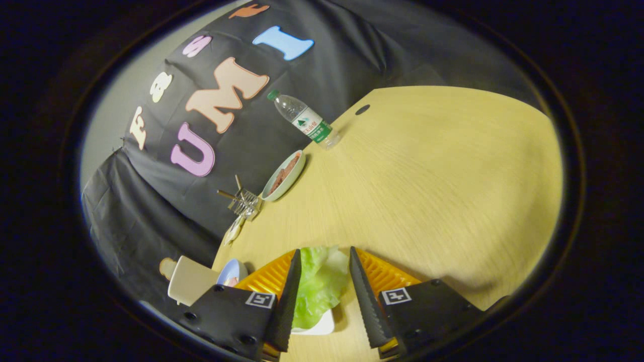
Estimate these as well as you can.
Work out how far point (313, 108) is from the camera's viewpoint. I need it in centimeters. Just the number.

64.1

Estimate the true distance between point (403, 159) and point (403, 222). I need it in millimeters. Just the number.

103

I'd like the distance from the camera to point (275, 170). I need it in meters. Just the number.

0.801

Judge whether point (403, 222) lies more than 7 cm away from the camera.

yes

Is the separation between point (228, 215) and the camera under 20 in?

no

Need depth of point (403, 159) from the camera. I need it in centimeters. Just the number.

19.8

